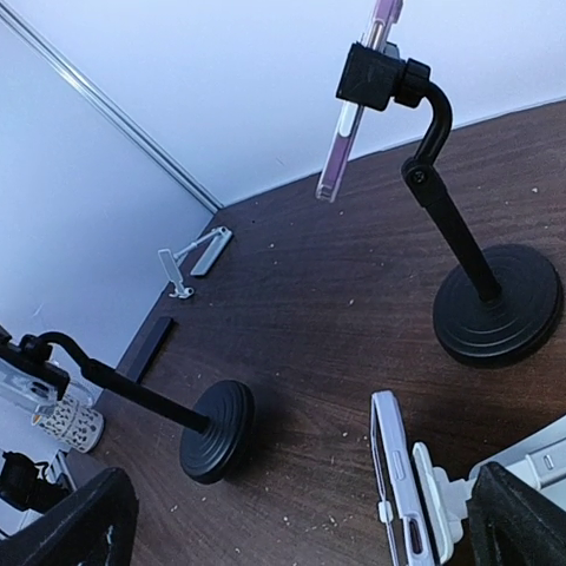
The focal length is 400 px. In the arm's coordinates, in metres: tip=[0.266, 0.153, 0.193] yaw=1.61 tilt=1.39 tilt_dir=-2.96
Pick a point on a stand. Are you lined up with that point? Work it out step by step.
Stand: pixel (498, 303)
Spot straight below the gripper: (445, 549)
Offset right in the picture ≈ 0.068 m
Offset up in the picture ≈ 0.169 m
Picture right, in the arm's axes = (cos(yaw), sin(yaw)) = (cos(1.61), sin(1.61)) = (-0.039, 0.999)
Picture up, in the arm's axes = (-sin(yaw), cos(yaw)) = (-0.999, -0.039)
Move = offset right * picture right + offset up * picture up = 0.068 * (-0.039, 0.999) + 0.169 * (-0.999, -0.039) = (-0.171, 0.061) m
Goal = tip + move = (0.266, 0.153) + (-0.171, 0.061) = (0.095, 0.214) m
Distance to move = sqrt((-0.171)^2 + 0.061^2) = 0.182 m
Lined up (within 0.02 m)? 0.182 >= 0.02, so no
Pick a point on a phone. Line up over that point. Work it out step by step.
Phone: pixel (333, 177)
Spot straight below the gripper: (445, 549)
Offset right in the picture ≈ 0.026 m (measured parallel to the ground, though from here the point appears left of the landing spot)
Offset up in the picture ≈ 0.154 m
Picture right, in the arm's axes = (cos(yaw), sin(yaw)) = (cos(1.61), sin(1.61)) = (-0.039, 0.999)
Picture up, in the arm's axes = (-sin(yaw), cos(yaw)) = (-0.999, -0.039)
Move = offset right * picture right + offset up * picture up = 0.026 * (-0.039, 0.999) + 0.154 * (-0.999, -0.039) = (-0.155, 0.020) m
Goal = tip + move = (0.266, 0.153) + (-0.155, 0.020) = (0.111, 0.173) m
Distance to move = sqrt((-0.155)^2 + 0.020^2) = 0.156 m
Lined up before the move (within 0.02 m)? 0.156 >= 0.02, so no
